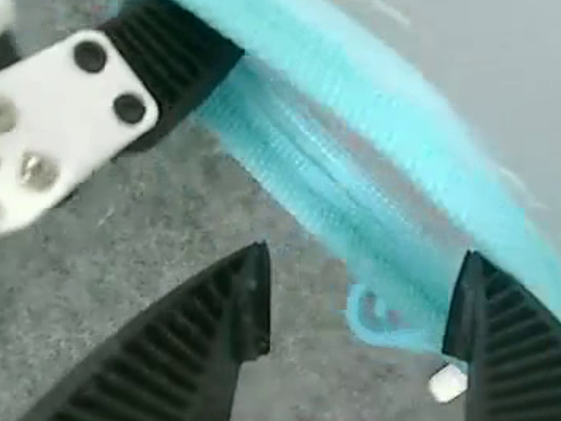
(1) Which one is farther, camera-wise: the point at column 522, row 386 or the point at column 169, row 264?
Solution: point at column 169, row 264
(2) What's the distance from my viewpoint to the point at column 363, row 324 (millimeters)? A rough figure will do.
Solution: 273
(3) How far into the scene is the point at column 221, row 243, counting from the camera (millimeters)? A rough figure will do.
Solution: 270
